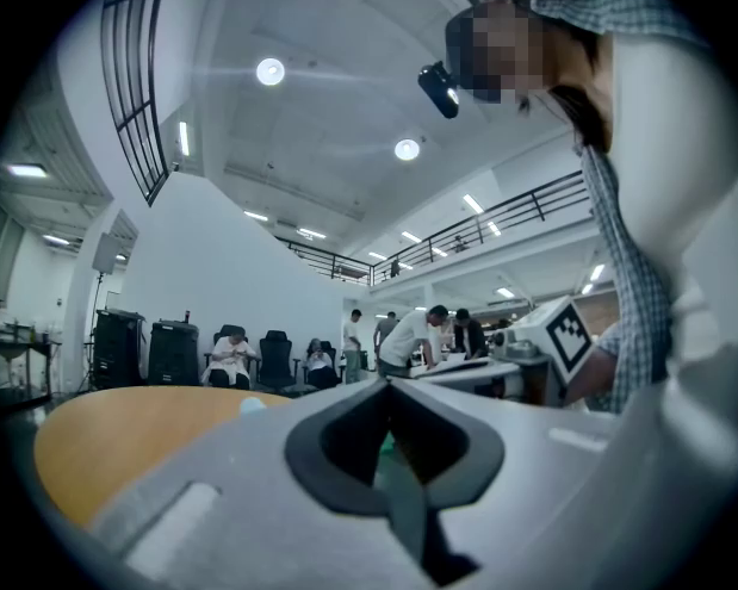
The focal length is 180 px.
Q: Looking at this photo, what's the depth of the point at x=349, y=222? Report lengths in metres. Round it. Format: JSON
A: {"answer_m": 6.26}
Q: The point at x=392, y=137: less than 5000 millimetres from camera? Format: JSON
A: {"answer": true}
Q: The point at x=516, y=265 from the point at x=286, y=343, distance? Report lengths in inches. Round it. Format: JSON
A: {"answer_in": 157}
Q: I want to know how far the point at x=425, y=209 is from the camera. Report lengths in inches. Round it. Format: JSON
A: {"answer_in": 202}
